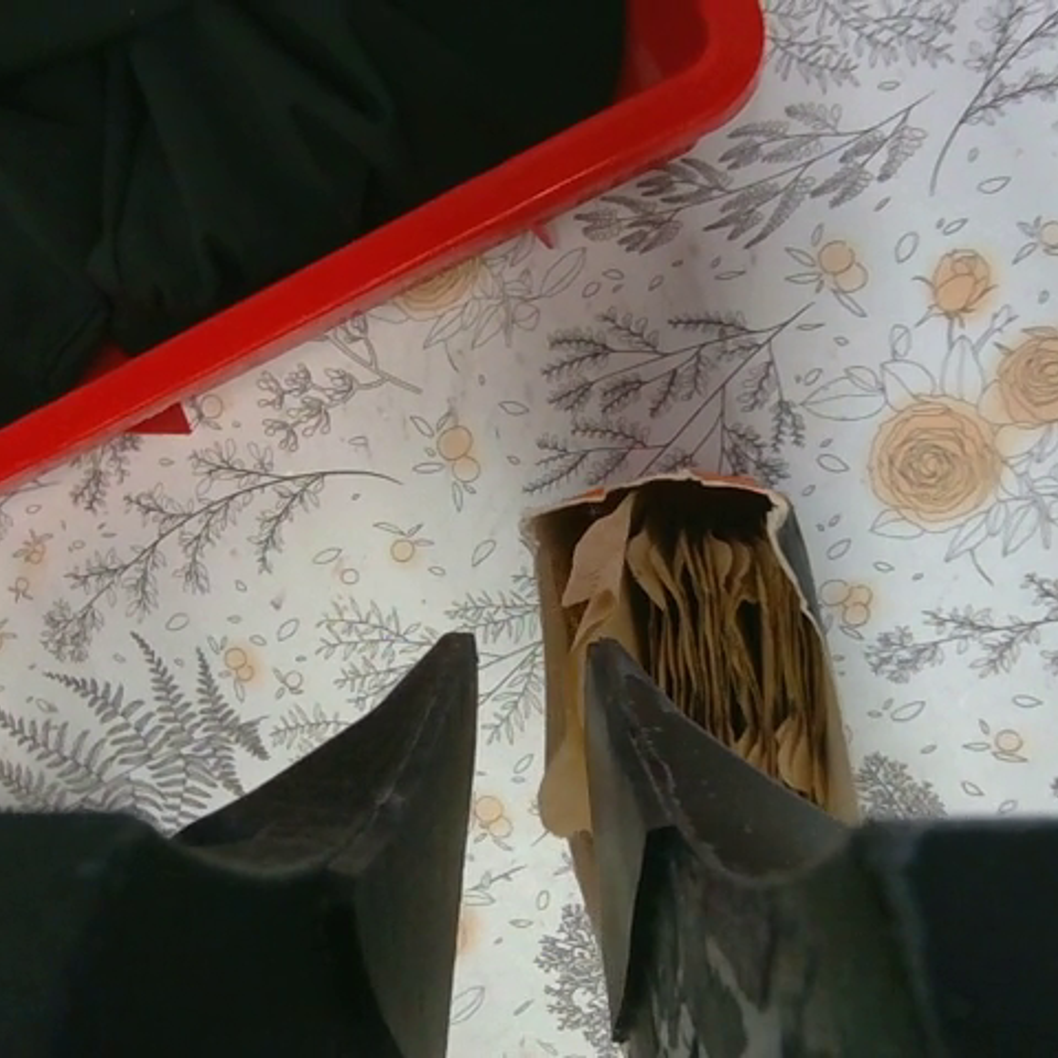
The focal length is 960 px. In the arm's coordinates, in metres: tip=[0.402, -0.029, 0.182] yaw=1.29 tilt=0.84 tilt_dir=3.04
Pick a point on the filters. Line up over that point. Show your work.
Filters: pixel (719, 629)
Spot straight below the gripper: (575, 618)
Error right in the image ≈ 0.028 m
Error up in the image ≈ -0.004 m
Image right, in the arm's axes = (cos(yaw), sin(yaw)) = (cos(1.29), sin(1.29)) = (0.277, 0.961)
Image up, in the arm's axes = (-sin(yaw), cos(yaw)) = (-0.961, 0.277)
Move = error right · image right + error up · image up = 0.028 · (0.277, 0.961) + (-0.004) · (-0.961, 0.277) = (0.012, 0.026) m
Target = tip + move = (0.402, -0.029) + (0.012, 0.026) = (0.414, -0.003) m
Distance to move = √(0.012² + 0.026²) = 0.029 m
Lined up before the move (within 0.02 m)? 0.029 ≥ 0.02, so no
